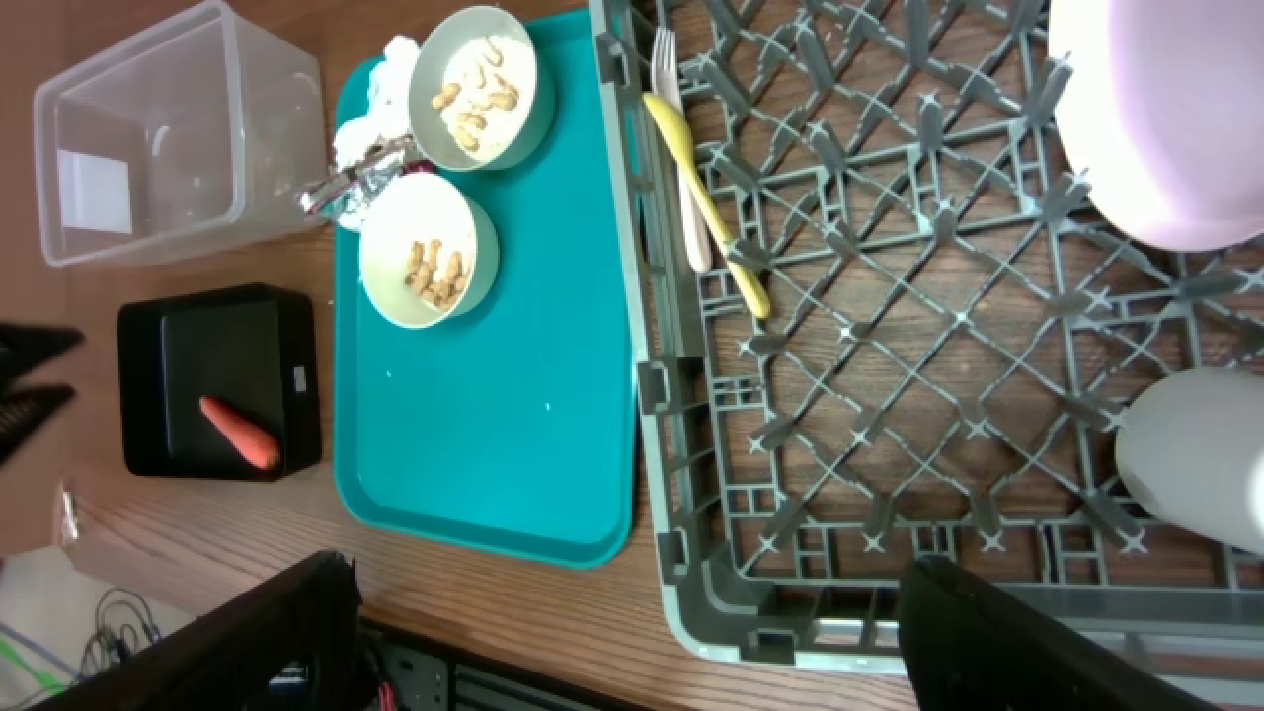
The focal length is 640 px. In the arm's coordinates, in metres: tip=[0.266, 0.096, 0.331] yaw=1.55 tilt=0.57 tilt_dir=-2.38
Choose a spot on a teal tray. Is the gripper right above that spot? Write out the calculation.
Teal tray: pixel (484, 401)
Going straight down, the gripper lands at: (850, 393)
Gap right in the image ≈ -0.285 m
Gap up in the image ≈ -0.020 m
Image right, in the arm's axes = (cos(yaw), sin(yaw)) = (cos(1.55), sin(1.55)) = (0.021, 1.000)
Image up, in the arm's axes = (-sin(yaw), cos(yaw)) = (-1.000, 0.021)
Move = gap right × image right + gap up × image up = -0.285 × (0.021, 1.000) + (-0.020) × (-1.000, 0.021) = (0.014, -0.285) m
Goal = tip + move = (0.266, 0.096) + (0.014, -0.285) = (0.280, -0.189) m
Length of the move = √(0.014² + (-0.285)²) = 0.285 m
Lined up (within 0.02 m)? 0.285 ≥ 0.02, so no
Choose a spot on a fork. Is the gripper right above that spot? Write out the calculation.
Fork: pixel (664, 70)
Going straight down, the gripper lands at: (850, 393)
Gap right in the image ≈ -0.113 m
Gap up in the image ≈ 0.207 m
Image right, in the arm's axes = (cos(yaw), sin(yaw)) = (cos(1.55), sin(1.55)) = (0.021, 1.000)
Image up, in the arm's axes = (-sin(yaw), cos(yaw)) = (-1.000, 0.021)
Move = gap right × image right + gap up × image up = -0.113 × (0.021, 1.000) + 0.207 × (-1.000, 0.021) = (-0.209, -0.109) m
Goal = tip + move = (0.266, 0.096) + (-0.209, -0.109) = (0.057, -0.013) m
Length of the move = √((-0.209)² + (-0.109)²) = 0.236 m
Lined up (within 0.02 m)? 0.236 ≥ 0.02, so no
